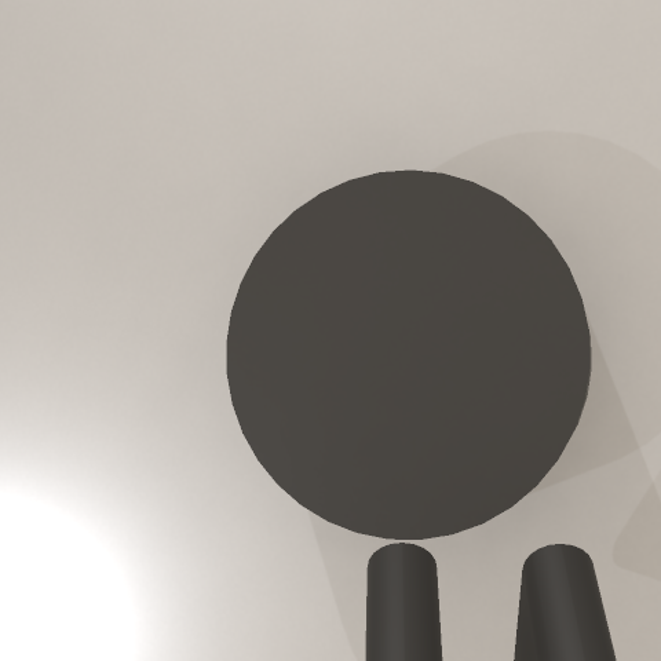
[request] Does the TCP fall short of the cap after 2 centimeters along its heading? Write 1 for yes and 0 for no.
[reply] 1
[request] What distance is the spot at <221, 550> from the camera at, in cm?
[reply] 15.8 centimeters
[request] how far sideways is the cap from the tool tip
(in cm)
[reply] left: 0.8 centimeters
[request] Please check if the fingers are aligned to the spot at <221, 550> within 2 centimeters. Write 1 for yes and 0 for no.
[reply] 0
